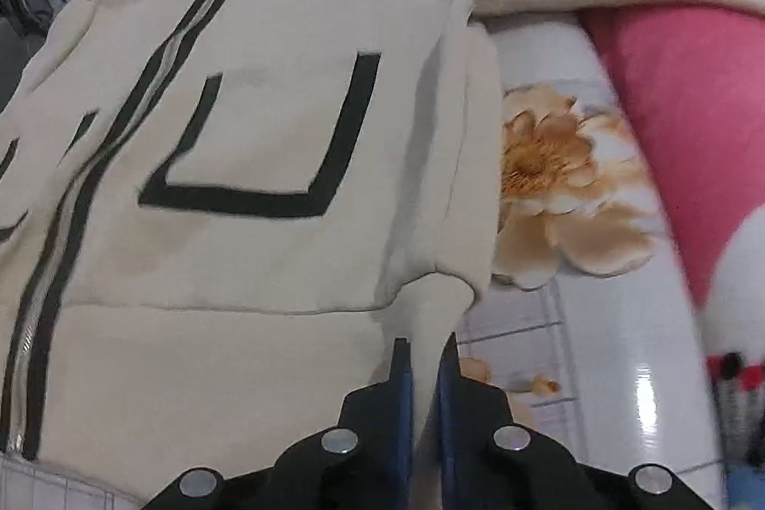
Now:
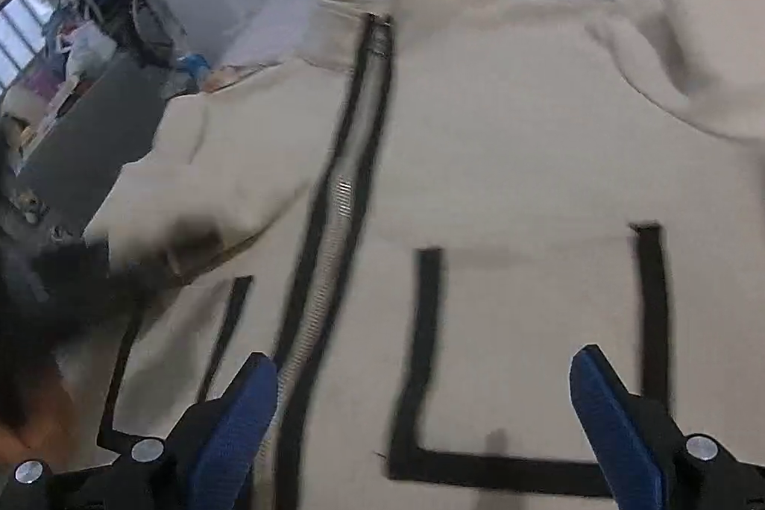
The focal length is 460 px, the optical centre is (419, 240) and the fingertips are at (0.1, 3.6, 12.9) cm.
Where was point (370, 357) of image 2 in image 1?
[155, 139]
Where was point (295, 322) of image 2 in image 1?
[115, 129]
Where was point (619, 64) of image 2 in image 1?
out of view
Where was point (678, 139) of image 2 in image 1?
[416, 5]
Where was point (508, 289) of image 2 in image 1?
[259, 97]
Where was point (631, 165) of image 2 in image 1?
[377, 23]
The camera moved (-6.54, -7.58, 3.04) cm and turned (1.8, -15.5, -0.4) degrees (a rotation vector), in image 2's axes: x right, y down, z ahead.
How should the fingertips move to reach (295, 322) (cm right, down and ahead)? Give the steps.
In image 1: (115, 129)
Lens distortion: too large to triangulate
Estimated depth: about 24.6 cm
Right of the camera: about -6.9 cm
Down from the camera: about 4.6 cm
From the fingertips = (right, down, depth) - fingertips = (-6.9, 4.6, 24.6) - (0.1, 3.6, 12.9) = (-7.0, 1.0, 11.7) cm
Would the fingertips close on that exact spot? no
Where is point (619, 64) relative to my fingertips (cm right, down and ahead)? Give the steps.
In image 1: out of view, so can't triangulate
Estimated depth: about 26.2 cm
Right of the camera: about 12.9 cm
Down from the camera: about -11.4 cm
From the fingertips = (right, down, depth) - fingertips = (12.9, -11.4, 26.2) - (0.1, 3.6, 12.9) = (12.8, -15.0, 13.3) cm
Would the fingertips close on that exact spot? no
